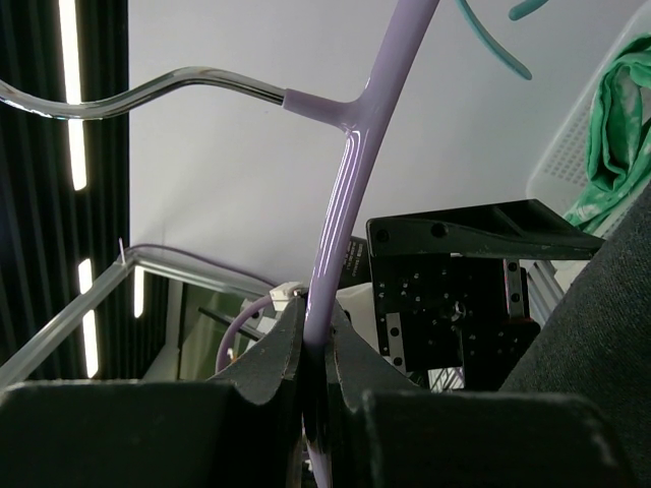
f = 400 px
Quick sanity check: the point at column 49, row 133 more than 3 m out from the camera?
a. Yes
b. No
b
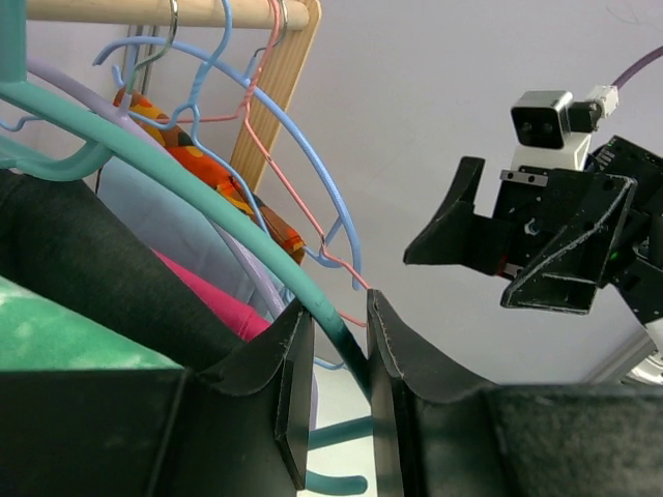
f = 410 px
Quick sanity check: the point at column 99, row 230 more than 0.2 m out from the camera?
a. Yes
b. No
a
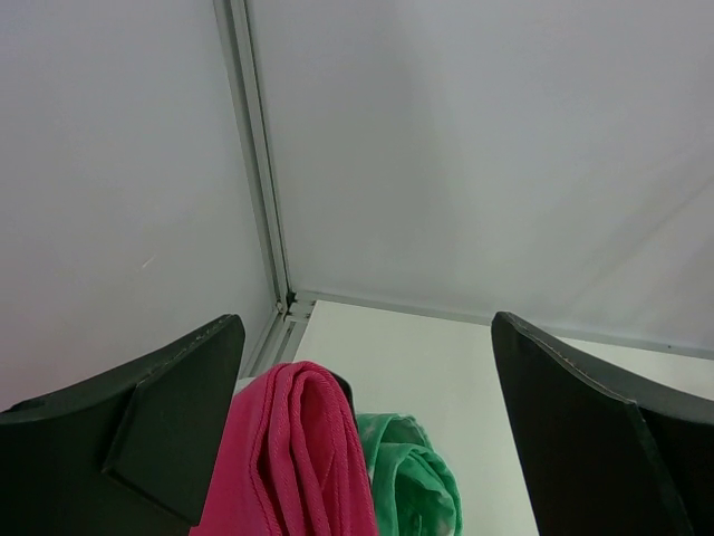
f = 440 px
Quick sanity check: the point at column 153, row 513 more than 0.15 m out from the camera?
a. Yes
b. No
b
